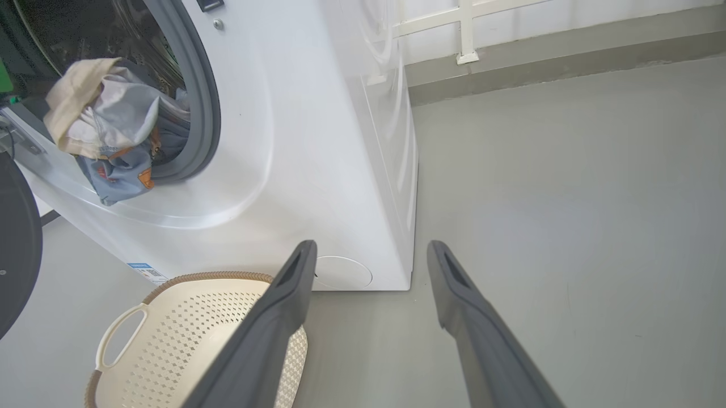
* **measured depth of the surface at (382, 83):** 35.9 cm
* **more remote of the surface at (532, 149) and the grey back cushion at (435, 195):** not found
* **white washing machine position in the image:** (317, 141)
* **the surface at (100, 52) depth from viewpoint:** 49.3 cm
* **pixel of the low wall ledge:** (568, 51)
